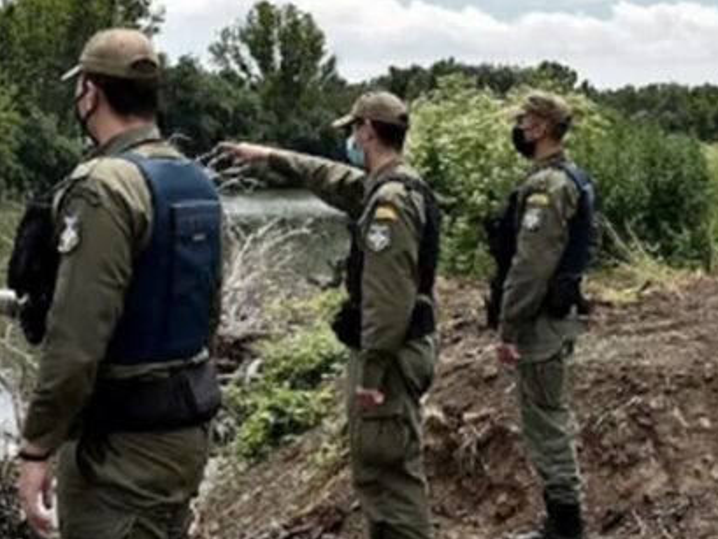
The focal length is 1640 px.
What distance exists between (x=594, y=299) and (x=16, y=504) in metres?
3.93

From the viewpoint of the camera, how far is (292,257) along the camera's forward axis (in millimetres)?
16195

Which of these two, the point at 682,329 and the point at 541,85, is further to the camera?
the point at 541,85

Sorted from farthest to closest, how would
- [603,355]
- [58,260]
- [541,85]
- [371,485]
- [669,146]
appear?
[541,85] > [669,146] > [603,355] > [371,485] > [58,260]

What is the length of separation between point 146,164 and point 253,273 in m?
9.87

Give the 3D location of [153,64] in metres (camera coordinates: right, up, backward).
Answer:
(-0.48, 0.48, -3.80)

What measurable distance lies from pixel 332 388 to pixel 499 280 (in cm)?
365

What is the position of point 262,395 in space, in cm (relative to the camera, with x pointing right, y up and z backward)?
(-60, -78, -1018)

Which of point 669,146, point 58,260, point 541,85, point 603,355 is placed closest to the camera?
point 58,260

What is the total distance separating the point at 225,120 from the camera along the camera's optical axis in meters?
39.8

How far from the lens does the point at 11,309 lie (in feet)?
37.7

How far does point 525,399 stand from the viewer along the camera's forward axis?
20.6 feet

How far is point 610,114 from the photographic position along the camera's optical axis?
15498 millimetres

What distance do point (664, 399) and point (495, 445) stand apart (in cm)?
82

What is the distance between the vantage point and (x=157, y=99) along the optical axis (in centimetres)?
384

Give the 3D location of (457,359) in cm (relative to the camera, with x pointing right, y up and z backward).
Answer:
(53, -48, -896)

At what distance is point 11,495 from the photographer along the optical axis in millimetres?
8867

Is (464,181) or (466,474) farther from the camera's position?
(464,181)

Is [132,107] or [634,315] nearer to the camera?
[132,107]

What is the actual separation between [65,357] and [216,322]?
59 centimetres

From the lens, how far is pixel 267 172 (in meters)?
6.07

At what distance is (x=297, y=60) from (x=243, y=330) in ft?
141

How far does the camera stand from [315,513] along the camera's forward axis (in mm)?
5899
